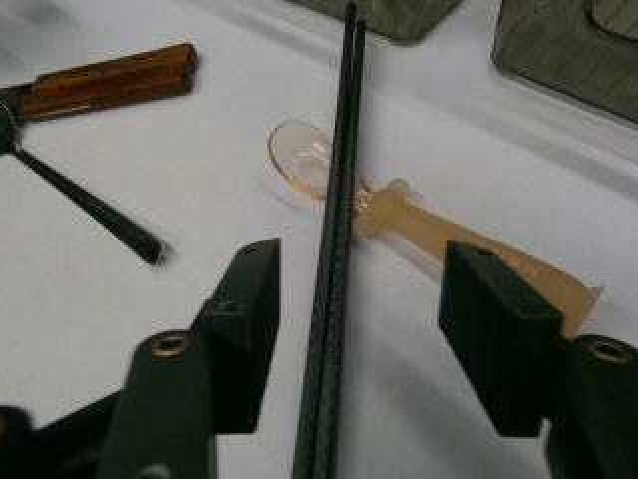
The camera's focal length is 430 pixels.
The z-distance from the camera to the point at [22, 292] is seven inches.
The z-distance from the camera to the point at [112, 266] is seven inches.
The z-distance from the camera to the point at [551, 50] is seven inches.
The z-distance from the camera to the point at [319, 100] is eight inches.
The z-distance from the camera to the point at [579, 212] is six inches.
The z-distance from the camera to the point at [603, 120] is seven inches.
